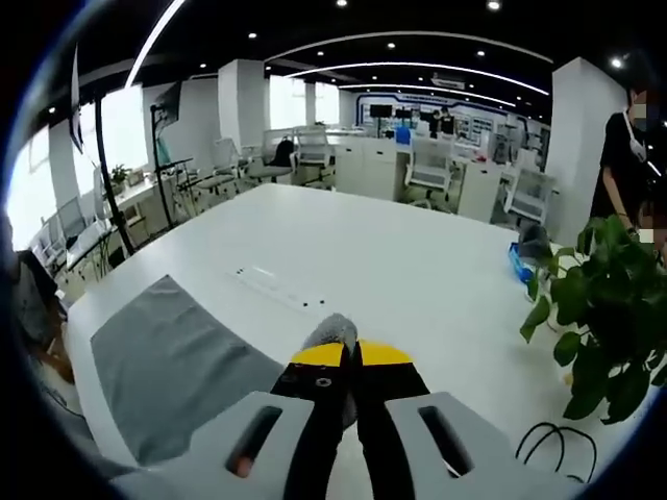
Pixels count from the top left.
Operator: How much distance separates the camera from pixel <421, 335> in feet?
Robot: 1.1
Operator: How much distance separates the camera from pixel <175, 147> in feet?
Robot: 10.4
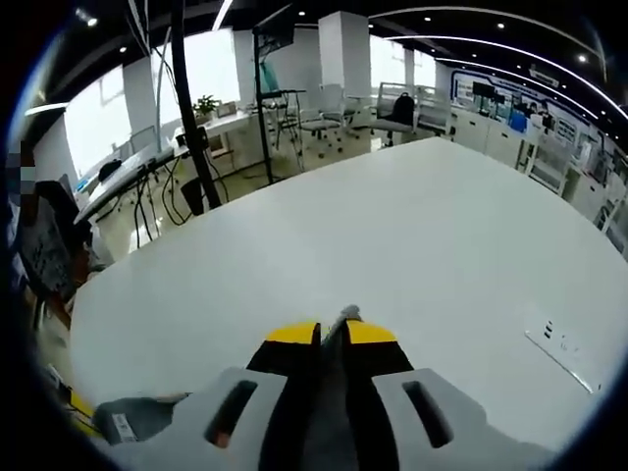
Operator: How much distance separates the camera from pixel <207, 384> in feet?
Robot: 0.4
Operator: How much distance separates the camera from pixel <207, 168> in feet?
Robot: 1.6
